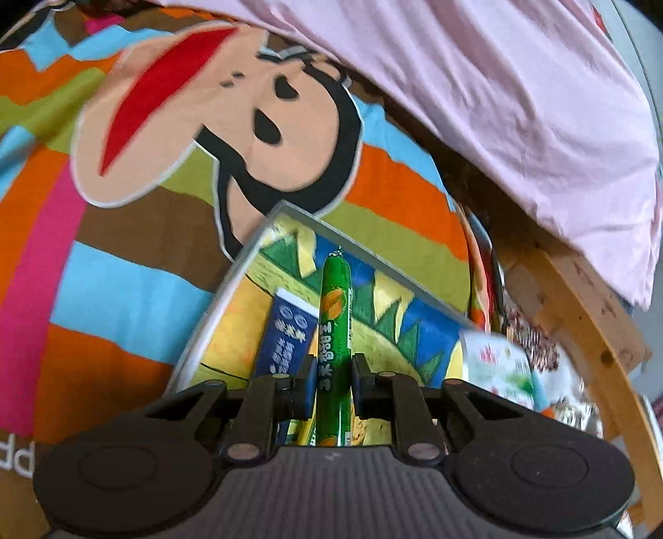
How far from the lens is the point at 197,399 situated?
0.083 metres

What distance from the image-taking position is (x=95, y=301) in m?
0.159

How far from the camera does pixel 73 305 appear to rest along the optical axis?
14.6 cm

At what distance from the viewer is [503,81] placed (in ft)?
1.186

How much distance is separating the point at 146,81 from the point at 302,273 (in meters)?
0.252

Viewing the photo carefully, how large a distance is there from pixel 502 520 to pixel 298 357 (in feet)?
0.687

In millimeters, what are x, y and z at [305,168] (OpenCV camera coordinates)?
(-31, -128, 312)

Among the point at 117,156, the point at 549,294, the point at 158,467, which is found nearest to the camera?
the point at 158,467

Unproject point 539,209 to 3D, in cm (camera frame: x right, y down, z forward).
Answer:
(39.4, -15.2, 48.1)

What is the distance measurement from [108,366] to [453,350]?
0.359 meters

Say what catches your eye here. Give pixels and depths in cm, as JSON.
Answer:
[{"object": "green sausage stick", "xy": [335, 328], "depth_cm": 15.6}, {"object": "striped cartoon bedspread", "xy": [124, 270], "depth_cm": 17.9}, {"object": "dark blue snack packet", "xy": [286, 336], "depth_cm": 24.1}]

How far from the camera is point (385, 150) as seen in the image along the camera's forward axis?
37.1 centimetres

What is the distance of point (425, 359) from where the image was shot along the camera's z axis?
32.6 cm

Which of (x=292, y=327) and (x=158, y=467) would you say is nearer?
(x=158, y=467)

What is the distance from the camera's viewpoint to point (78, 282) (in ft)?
0.503

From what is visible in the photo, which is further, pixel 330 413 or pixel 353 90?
pixel 353 90

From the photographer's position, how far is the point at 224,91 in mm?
243

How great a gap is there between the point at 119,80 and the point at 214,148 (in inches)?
4.97
